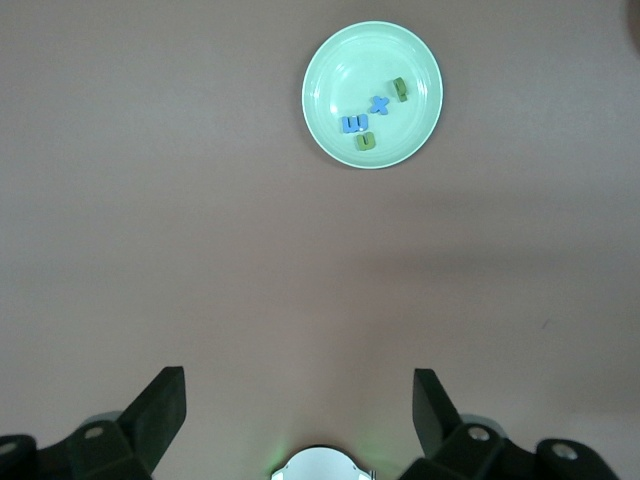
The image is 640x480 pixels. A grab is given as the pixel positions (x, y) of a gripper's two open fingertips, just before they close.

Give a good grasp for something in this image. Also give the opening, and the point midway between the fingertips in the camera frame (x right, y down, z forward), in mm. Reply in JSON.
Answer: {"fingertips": [[334, 162], [365, 109]], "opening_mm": 90, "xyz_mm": [40, -163, 585]}

